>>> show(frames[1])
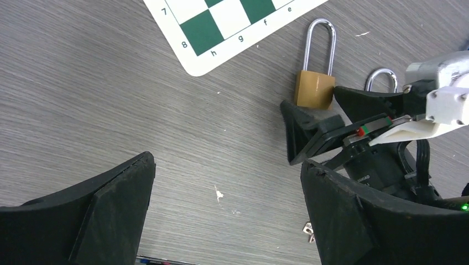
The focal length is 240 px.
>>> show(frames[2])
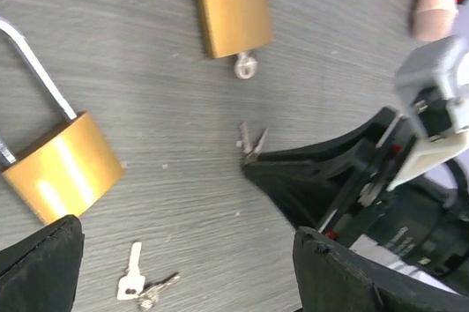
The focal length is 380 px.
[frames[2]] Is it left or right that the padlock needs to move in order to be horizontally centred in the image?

Right.

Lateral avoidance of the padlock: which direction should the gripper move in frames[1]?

Left.

